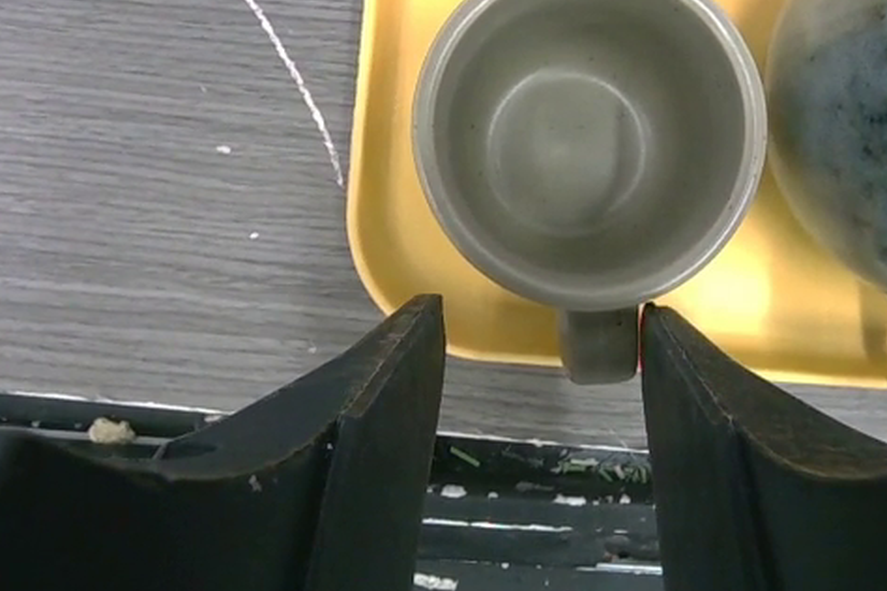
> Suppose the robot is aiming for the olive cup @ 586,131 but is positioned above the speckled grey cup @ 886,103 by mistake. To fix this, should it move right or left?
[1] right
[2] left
[2]
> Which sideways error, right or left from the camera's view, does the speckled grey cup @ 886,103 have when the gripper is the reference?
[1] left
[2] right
[2]
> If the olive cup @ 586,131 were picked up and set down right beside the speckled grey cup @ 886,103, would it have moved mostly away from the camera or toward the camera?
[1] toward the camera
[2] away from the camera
[1]
